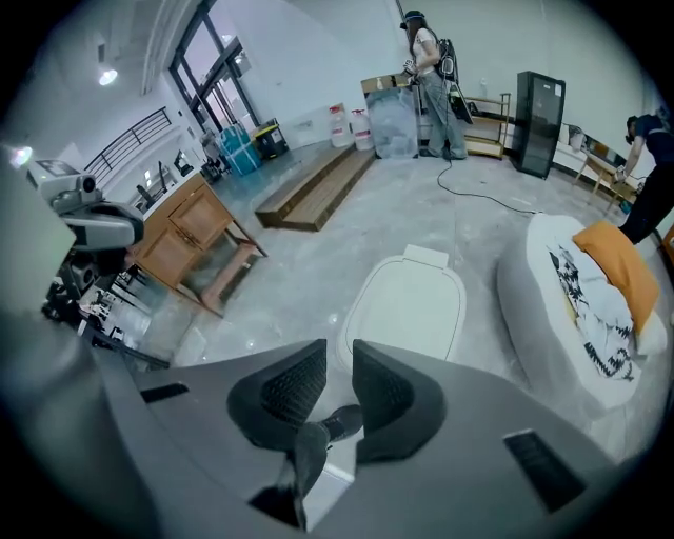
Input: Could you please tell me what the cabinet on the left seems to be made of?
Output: The cabinet seems to be made of wood.
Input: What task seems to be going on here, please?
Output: A person wearing a backpack-like device seems to be working at a stand near the back wall, while another person leans over a small table on the right.
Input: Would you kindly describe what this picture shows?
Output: A fisheye view from above a dark gripper shows a bright room with a wooden cabinet, wooden steps, a white cushioned seat with an orange pillow, and two people in the background.
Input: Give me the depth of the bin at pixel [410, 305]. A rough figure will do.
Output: approximately 0.29 m
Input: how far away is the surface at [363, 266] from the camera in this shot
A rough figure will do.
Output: approximately 0.88 m
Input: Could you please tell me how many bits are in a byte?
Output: Eight bits
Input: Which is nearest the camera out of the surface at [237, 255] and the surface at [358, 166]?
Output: the surface at [237, 255]
